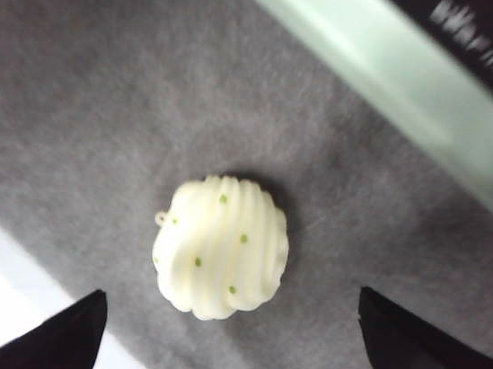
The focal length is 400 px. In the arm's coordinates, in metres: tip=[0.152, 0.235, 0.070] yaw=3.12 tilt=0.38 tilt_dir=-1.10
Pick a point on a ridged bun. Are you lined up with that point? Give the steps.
Ridged bun: pixel (221, 246)
Going straight down, the gripper lands at: (248, 282)
Offset right in the picture ≈ -0.010 m
Offset up in the picture ≈ 0.014 m
Picture right, in the arm's axes = (cos(yaw), sin(yaw)) = (cos(3.12), sin(3.12)) = (-1.000, 0.022)
Picture up, in the arm's axes = (-sin(yaw), cos(yaw)) = (-0.022, -1.000)
Move = offset right * picture right + offset up * picture up = -0.010 * (-1.000, 0.022) + 0.014 * (-0.022, -1.000) = (0.010, -0.014) m
New position = tip + move = (0.152, 0.235) + (0.010, -0.014) = (0.162, 0.221) m
Length of the move = sqrt(0.010^2 + (-0.014)^2) = 0.017 m
Lined up (within 0.02 m)? 0.017 < 0.02, so yes
